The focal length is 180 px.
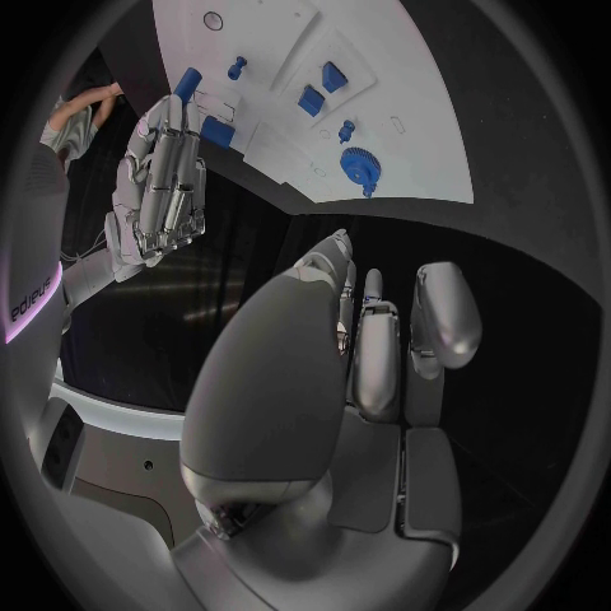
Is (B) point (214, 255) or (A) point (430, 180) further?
(B) point (214, 255)

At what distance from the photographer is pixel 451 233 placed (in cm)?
22.6

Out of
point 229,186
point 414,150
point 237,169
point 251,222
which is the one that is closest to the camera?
point 414,150

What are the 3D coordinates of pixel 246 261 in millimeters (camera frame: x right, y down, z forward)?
(-403, -244, 1089)

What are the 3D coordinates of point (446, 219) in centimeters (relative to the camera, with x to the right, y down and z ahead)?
(23.1, -11.6, 21.2)

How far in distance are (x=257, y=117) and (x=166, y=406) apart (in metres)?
1.598

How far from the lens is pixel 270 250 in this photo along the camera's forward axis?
3.782ft

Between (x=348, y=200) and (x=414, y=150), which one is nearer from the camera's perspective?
(x=414, y=150)

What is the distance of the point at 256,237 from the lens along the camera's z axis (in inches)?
42.02

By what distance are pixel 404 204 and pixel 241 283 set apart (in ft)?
3.505

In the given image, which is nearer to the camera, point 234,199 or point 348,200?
point 348,200

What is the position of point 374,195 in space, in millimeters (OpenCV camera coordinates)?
(124, -163, 272)

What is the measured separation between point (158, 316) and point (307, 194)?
1.061 metres

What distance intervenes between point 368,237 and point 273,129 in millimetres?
302

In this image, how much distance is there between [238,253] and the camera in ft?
3.407

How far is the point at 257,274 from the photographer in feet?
3.824

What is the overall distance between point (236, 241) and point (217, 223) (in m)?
0.152

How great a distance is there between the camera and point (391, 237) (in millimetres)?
345

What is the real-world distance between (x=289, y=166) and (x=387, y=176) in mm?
191

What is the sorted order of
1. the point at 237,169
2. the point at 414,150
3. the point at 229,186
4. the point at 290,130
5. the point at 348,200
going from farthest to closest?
1. the point at 229,186
2. the point at 237,169
3. the point at 348,200
4. the point at 290,130
5. the point at 414,150

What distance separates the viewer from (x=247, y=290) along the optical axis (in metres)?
1.160

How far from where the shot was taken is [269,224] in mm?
1075

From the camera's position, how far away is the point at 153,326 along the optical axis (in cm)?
82.9
